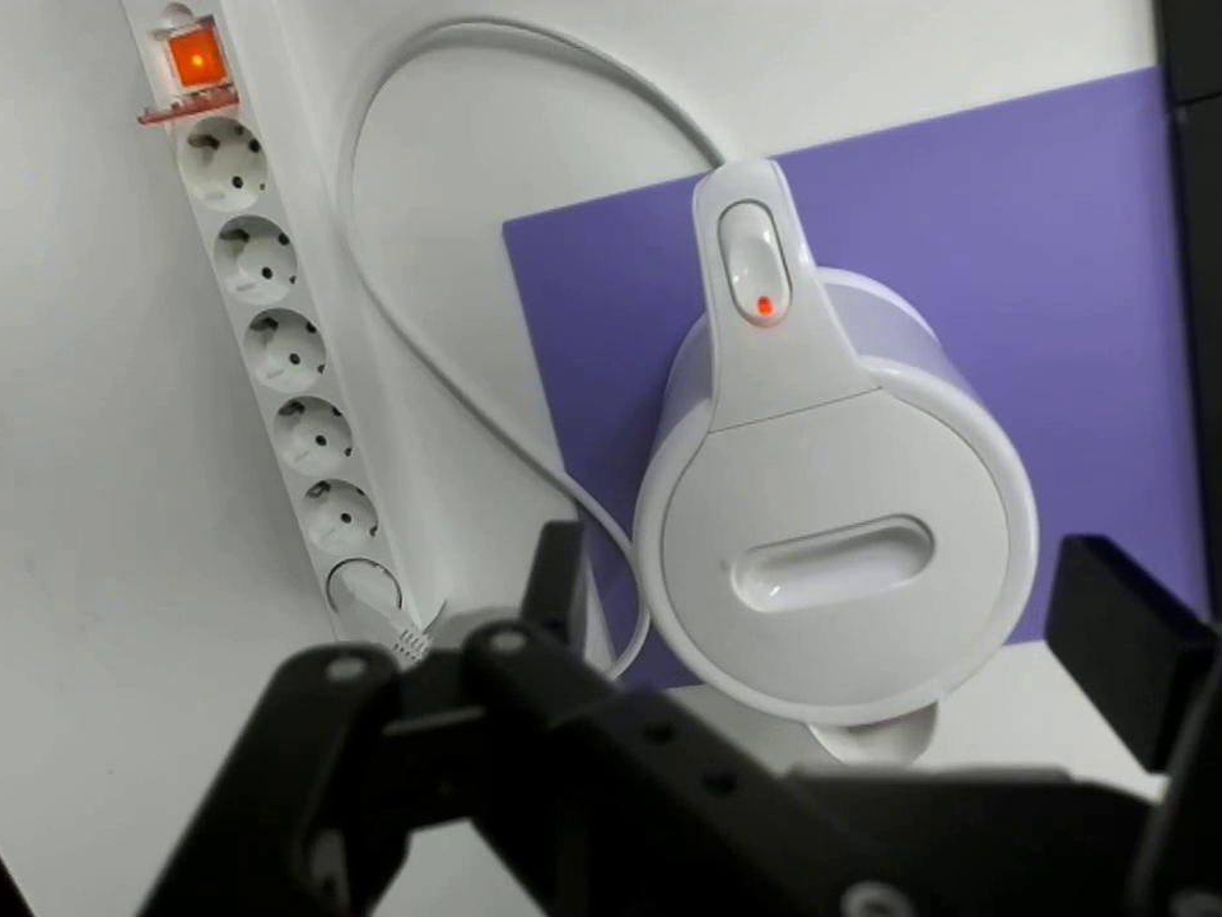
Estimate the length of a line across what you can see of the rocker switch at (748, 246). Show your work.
Real span ≈ 3.6 cm
Opposite edges: (737, 204), (770, 324)
Span in the image = √((770 - 737)² + (324 - 204)²) = 124 px
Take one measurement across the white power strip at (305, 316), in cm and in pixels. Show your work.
Real span ≈ 6.2 cm
Opposite edges: (236, 341), (364, 296)
Span in the image = √((364 - 236)² + (341 - 296)²) = 136 px
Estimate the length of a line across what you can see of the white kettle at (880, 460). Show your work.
Real span ≈ 11.0 cm
Opposite edges: (665, 420), (1030, 488)
Span in the image = √((1030 - 665)² + (488 - 420)²) = 371 px
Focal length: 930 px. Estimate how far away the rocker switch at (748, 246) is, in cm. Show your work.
Distance = focal length × real span / span in the image = 930 × 3.6 / 124 = 27.0 cm
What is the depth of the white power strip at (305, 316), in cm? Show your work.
Distance = focal length × real span / span in the image = 930 × 6.2 / 136 = 42.4 cm
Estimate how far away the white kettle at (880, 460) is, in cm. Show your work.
Distance = focal length × real span / span in the image = 930 × 11.0 / 371 = 27.6 cm
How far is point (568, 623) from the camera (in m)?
0.129
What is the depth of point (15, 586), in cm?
54.0
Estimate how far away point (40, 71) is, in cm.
44.6
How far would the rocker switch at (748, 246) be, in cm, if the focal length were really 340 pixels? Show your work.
Distance = focal length × real span / span in the image = 340 × 3.6 / 124 = 9.9 cm
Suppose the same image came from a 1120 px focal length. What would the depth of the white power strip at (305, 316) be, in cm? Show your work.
Distance = focal length × real span / span in the image = 1120 × 6.2 / 136 = 51.1 cm
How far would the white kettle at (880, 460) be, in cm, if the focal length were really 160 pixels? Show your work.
Distance = focal length × real span / span in the image = 160 × 11.0 / 371 = 4.7 cm
